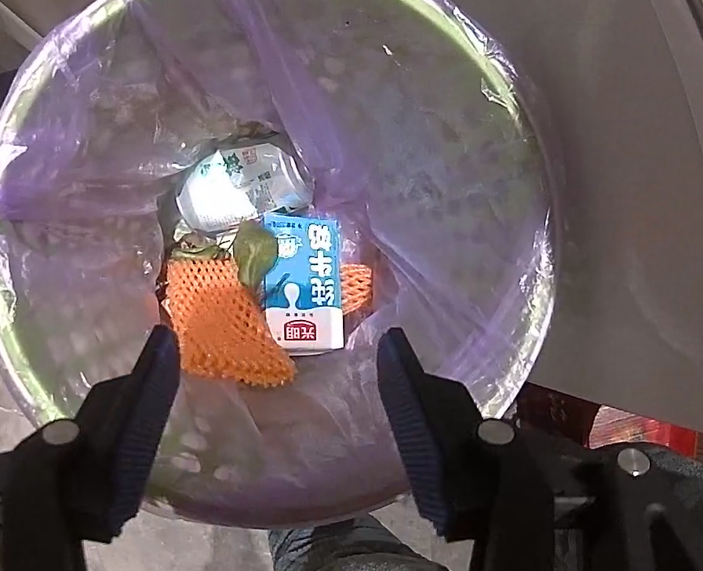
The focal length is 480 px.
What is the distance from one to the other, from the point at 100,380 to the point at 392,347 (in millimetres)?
160

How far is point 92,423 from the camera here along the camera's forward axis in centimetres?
8.0

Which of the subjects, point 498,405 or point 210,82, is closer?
point 498,405

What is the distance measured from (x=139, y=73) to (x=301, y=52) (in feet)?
0.303

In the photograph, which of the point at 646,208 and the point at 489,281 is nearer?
the point at 646,208

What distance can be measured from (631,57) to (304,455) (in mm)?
218

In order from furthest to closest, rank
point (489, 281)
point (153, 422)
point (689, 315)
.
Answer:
point (489, 281)
point (689, 315)
point (153, 422)

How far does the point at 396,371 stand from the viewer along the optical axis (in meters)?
0.111

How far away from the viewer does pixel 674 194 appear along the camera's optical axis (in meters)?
0.133

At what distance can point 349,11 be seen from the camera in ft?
0.711

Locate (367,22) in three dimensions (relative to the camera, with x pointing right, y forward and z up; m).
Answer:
(0.012, 0.221, 0.133)

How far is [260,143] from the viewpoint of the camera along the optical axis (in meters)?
0.366

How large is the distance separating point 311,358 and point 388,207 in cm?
12.2

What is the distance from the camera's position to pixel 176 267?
0.368m

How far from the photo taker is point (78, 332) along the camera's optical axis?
0.674 feet

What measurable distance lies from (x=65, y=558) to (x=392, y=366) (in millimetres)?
83

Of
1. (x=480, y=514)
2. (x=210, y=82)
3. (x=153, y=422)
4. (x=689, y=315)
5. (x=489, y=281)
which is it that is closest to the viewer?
(x=480, y=514)

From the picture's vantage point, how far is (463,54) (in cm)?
20.9

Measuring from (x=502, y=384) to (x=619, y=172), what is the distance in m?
0.105

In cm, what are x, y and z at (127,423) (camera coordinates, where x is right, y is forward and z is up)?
(-4.2, 8.3, -2.8)

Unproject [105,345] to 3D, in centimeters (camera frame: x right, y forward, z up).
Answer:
(-12.5, 22.6, -3.4)

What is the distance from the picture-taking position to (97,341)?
219mm

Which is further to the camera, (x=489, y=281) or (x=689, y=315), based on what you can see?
(x=489, y=281)
